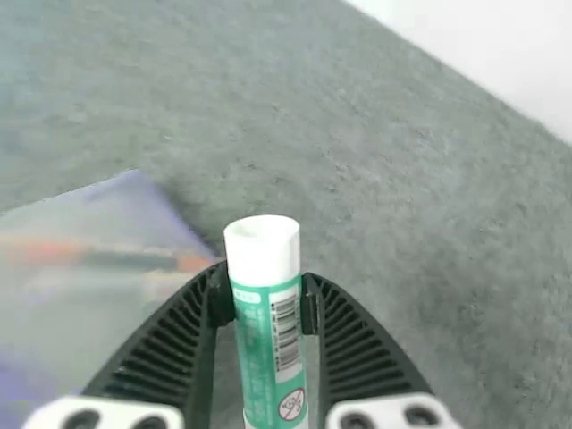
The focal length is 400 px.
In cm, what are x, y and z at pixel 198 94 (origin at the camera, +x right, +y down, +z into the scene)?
(-9.6, -12.2, 40.6)

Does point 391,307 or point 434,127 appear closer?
point 391,307

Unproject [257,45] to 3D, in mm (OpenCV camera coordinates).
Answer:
(-39, -182, 432)

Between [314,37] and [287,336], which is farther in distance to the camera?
[314,37]

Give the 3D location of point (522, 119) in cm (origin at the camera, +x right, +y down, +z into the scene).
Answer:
(23.4, -9.8, 41.5)

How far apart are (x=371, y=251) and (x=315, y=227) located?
5.5cm

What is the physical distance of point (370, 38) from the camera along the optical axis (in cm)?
44.5

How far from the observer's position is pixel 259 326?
114 millimetres

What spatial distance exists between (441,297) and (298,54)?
0.932 ft

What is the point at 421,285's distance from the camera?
0.357 metres

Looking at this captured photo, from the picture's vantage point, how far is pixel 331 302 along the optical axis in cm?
11.4

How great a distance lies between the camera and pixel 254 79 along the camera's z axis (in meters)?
0.417

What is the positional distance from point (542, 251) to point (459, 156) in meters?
0.115

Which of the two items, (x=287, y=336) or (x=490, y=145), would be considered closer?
(x=287, y=336)

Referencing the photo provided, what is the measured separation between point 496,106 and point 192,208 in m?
0.326

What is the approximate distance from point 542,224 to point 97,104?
0.441 m

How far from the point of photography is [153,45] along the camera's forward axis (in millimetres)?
422

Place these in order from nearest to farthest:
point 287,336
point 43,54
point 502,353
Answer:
point 287,336 < point 502,353 < point 43,54

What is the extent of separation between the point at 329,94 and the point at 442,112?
0.390 ft

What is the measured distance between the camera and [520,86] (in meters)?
0.390

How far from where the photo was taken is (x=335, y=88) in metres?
0.420

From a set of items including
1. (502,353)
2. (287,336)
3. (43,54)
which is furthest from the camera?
(43,54)

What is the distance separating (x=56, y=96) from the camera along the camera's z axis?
39.3cm
